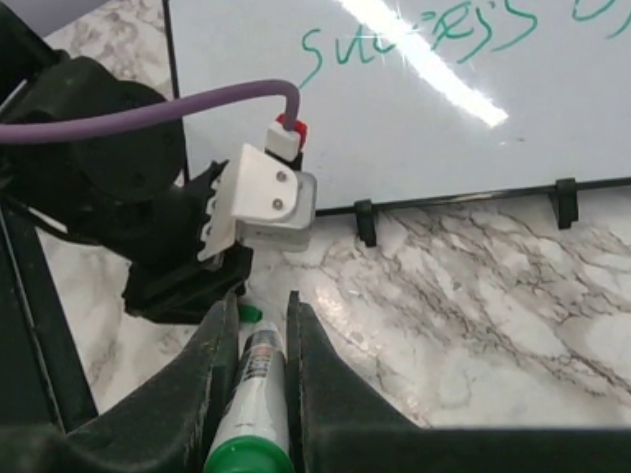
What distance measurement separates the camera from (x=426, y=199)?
0.489 metres

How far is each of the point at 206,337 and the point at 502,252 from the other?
0.390 metres

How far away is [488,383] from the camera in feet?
1.399

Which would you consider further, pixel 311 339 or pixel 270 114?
pixel 270 114

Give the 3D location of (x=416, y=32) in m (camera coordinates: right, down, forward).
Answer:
(0.074, -0.151, 0.477)

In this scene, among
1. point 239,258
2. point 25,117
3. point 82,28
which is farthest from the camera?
point 82,28

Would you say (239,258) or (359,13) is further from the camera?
(359,13)

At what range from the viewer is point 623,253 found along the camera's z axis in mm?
457

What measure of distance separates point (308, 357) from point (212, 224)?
27.5 cm

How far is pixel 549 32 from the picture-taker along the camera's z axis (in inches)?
17.95

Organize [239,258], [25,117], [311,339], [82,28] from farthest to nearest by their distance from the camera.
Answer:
[82,28] > [239,258] > [25,117] > [311,339]

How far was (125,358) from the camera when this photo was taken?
0.504 meters

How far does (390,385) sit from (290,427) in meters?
0.354

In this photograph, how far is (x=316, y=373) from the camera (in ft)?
0.340

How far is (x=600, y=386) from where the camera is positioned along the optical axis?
409 millimetres

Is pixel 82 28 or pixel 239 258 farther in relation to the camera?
pixel 82 28

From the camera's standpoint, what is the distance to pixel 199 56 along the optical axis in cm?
51.7

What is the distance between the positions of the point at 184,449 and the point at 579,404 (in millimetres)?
386

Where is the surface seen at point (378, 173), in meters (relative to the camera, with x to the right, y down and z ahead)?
(0.048, -0.048, 0.494)

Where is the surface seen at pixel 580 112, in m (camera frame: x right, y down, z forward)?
(0.186, -0.087, 0.457)

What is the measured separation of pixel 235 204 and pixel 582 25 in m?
0.283

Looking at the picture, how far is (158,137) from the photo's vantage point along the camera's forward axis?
1.002 feet

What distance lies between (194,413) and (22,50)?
296mm
